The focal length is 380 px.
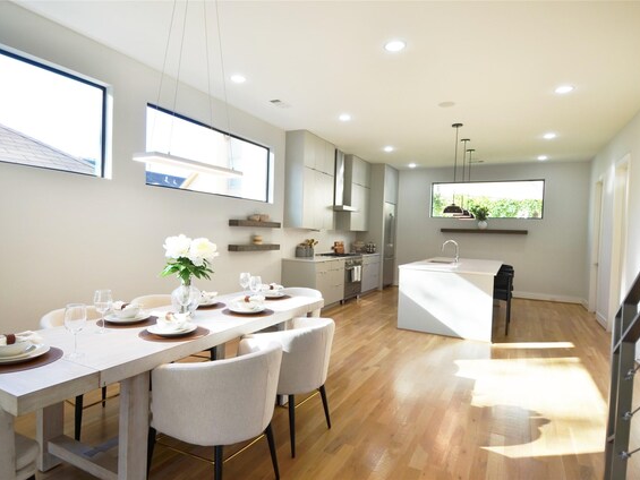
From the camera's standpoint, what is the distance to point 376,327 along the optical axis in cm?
534

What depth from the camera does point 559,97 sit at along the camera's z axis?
14.1 ft

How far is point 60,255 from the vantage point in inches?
119

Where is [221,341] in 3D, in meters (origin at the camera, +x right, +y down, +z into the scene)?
(-0.55, 0.57, 2.08)

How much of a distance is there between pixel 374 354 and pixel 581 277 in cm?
606

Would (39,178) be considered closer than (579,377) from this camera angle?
Yes

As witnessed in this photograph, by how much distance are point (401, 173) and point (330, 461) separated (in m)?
8.30

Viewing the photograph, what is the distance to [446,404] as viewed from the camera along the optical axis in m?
3.04

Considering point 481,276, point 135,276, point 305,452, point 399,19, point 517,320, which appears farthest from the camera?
point 517,320

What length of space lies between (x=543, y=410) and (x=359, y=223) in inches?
223

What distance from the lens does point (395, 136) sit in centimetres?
624

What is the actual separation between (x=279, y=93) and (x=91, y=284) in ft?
9.37

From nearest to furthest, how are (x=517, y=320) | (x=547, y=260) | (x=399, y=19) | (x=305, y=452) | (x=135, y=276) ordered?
1. (x=305, y=452)
2. (x=399, y=19)
3. (x=135, y=276)
4. (x=517, y=320)
5. (x=547, y=260)

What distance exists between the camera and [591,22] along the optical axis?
280 cm

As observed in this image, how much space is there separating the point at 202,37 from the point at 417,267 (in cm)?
378

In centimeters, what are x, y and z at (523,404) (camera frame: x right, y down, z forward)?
(163, 133, 308)

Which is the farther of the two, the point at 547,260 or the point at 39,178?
the point at 547,260

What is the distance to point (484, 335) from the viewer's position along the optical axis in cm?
486

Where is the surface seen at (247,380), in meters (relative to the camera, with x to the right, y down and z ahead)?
(-0.33, 0.64, 1.70)

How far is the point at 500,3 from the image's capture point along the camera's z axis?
8.57 feet

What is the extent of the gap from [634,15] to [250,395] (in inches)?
140

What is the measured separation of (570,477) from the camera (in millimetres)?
2165

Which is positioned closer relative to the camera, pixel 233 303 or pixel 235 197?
pixel 233 303
